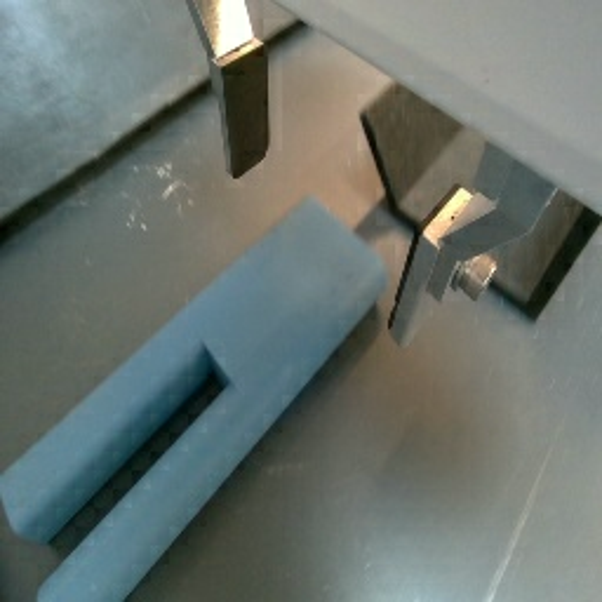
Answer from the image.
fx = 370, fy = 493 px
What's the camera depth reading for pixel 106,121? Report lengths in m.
Roughly 0.220m.
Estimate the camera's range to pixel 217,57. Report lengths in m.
Approximately 0.135m.
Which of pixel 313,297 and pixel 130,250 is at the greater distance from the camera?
I think pixel 130,250.
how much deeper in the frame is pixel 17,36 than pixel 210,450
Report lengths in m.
Roughly 0.073m farther from the camera.
